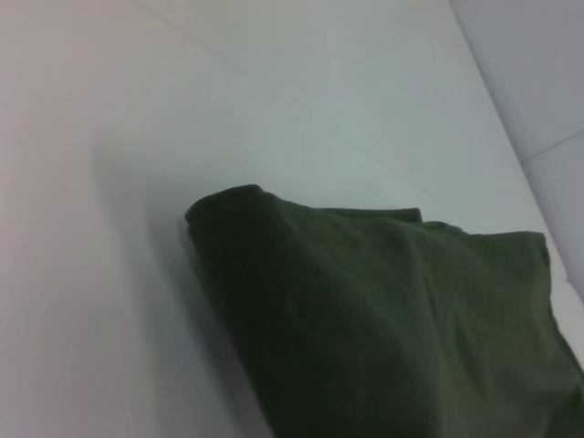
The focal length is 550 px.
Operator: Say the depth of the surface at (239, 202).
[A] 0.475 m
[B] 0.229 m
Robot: B
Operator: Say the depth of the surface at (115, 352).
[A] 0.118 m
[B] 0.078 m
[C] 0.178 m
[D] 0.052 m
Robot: C
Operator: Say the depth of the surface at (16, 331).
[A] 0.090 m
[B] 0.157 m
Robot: B
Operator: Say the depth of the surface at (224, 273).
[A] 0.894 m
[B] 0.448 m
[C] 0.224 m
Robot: C
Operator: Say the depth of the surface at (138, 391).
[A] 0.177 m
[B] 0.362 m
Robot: A
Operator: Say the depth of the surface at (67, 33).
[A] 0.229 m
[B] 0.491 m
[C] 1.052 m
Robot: A
